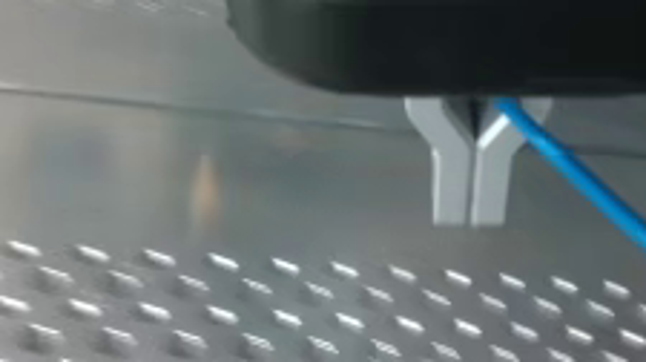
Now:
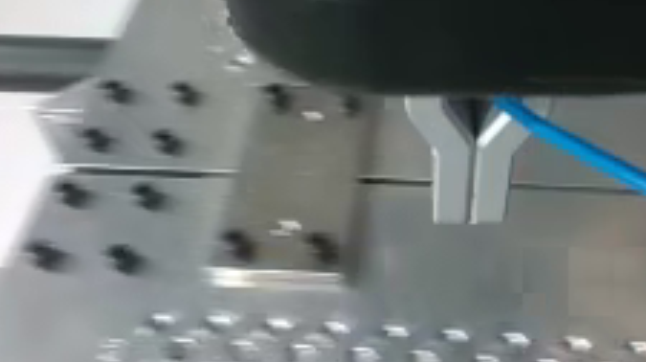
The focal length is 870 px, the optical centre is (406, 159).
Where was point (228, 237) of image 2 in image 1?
out of view
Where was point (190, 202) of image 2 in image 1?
out of view
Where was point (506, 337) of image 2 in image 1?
out of view
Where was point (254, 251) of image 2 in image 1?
out of view
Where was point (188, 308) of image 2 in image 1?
out of view
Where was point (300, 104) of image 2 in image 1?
out of view
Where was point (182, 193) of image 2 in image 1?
out of view
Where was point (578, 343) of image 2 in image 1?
out of view
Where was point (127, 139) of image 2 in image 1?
out of view
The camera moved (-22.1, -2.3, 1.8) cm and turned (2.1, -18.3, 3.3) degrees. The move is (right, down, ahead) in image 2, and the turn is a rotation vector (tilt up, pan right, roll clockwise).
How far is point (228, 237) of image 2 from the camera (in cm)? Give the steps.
Same point in image 1: out of view, so can't triangulate
Depth by eye ≈ 31.9 cm
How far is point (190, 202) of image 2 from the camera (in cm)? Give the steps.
Same point in image 1: out of view, so can't triangulate
Depth by eye ≈ 33.6 cm
